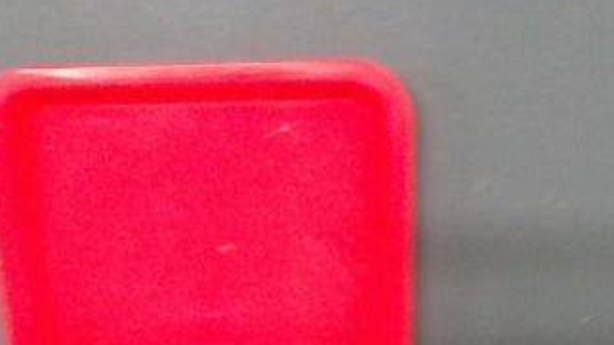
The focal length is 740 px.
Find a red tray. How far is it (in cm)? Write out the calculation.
Pixel: (203, 220)
Edges: (0, 304), (409, 304)
Apparent size = 409 − 0 = 409 px
True size ≈ 27.3 cm
Depth = focal length × true size ÷ apparent size = 740 × 27.3 ÷ 409 = 49.4 cm
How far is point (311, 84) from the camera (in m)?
0.448
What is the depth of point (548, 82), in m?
0.456
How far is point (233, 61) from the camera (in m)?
0.461
